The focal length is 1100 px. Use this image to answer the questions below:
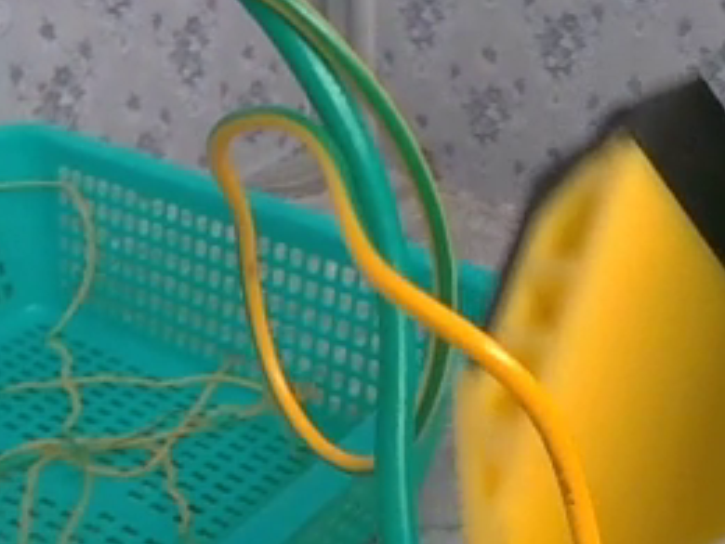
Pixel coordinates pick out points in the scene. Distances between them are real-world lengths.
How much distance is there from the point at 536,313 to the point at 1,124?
568 mm

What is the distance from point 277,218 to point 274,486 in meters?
0.129

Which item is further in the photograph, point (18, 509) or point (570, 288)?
point (18, 509)

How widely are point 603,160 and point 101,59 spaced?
0.603 m

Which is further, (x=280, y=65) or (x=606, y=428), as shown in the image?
(x=280, y=65)

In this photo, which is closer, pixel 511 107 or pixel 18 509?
pixel 18 509

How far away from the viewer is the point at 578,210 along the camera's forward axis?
14.9 cm

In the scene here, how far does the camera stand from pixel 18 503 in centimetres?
51.1

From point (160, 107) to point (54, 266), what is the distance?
161 mm

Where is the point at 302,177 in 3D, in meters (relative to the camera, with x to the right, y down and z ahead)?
(-0.044, -0.070, 0.822)

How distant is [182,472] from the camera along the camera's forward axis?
0.525 meters

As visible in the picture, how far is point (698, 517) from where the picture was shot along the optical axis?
141mm

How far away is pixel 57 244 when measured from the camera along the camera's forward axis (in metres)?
0.643

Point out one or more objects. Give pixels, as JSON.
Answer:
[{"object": "cables", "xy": [402, 383]}]

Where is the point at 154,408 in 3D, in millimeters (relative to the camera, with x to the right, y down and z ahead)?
(-107, 71, 570)

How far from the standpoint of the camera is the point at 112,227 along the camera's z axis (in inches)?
24.11

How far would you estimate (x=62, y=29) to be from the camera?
0.675 metres

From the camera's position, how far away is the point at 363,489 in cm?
43.3
